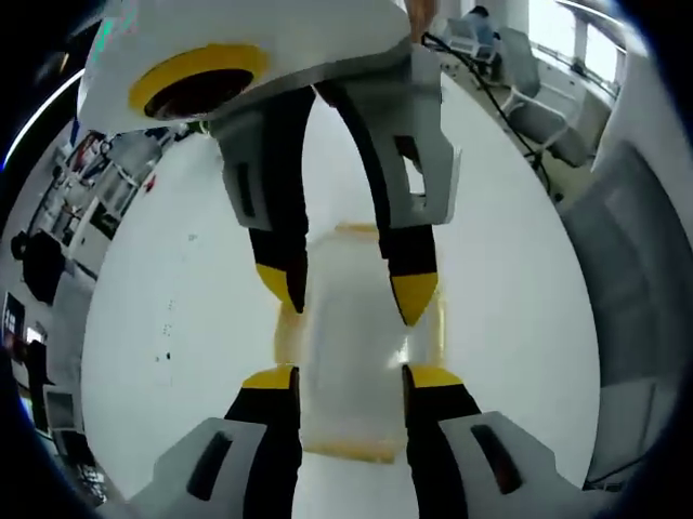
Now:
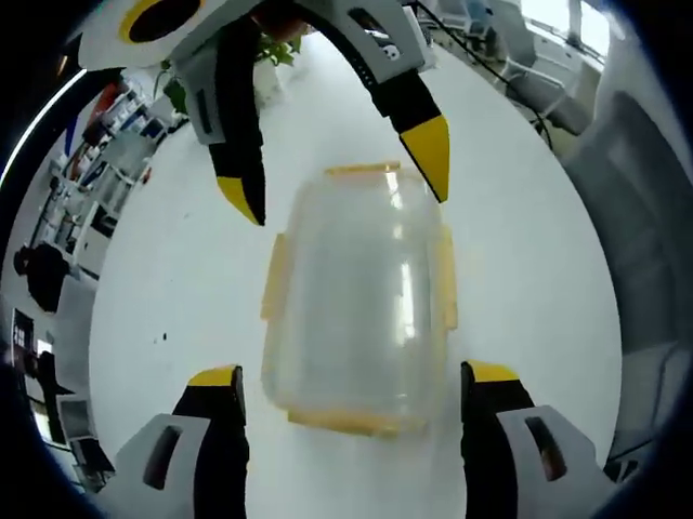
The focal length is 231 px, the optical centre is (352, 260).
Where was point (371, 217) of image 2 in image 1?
[375, 263]
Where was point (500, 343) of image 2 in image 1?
[484, 381]
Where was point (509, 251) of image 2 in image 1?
[499, 299]
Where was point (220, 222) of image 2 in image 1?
[228, 249]
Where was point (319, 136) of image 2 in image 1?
[328, 171]
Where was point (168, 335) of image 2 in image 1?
[171, 355]
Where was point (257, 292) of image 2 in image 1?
[265, 324]
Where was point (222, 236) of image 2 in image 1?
[231, 264]
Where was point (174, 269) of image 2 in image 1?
[181, 290]
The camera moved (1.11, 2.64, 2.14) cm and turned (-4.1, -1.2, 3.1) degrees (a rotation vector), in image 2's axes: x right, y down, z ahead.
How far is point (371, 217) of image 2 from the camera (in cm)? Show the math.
Match in image 1: (375, 263)
Lens distortion: small
Corrected for the turn = (375, 263) rotated by (4.1, 1.2, -3.1) degrees = (380, 245)
Shift in y = 245 − 217 = 28 px
Pixels from centre = 245 − 260 = -15 px
Depth = (focal length × move down − pixels from centre × move ahead) ÷ shift = (231 × 2.64 − (-15) × 2.14) ÷ 28 = (609.84 − (-32.1)) ÷ 28 = 641.94 ÷ 28 = 22.9 cm
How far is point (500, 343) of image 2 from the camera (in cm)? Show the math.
Match in image 1: (484, 381)
Lens distortion: too large to triangulate
Depth ≈ 15.6 cm
